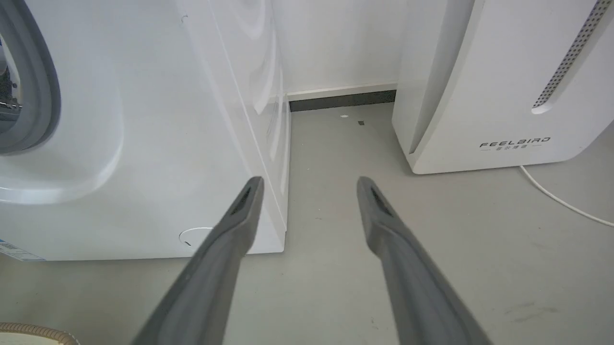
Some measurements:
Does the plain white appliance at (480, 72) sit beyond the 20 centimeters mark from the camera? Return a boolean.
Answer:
True
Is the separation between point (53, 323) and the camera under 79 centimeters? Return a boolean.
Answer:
True
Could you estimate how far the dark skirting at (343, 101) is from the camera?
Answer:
It's 81.7 centimeters away.
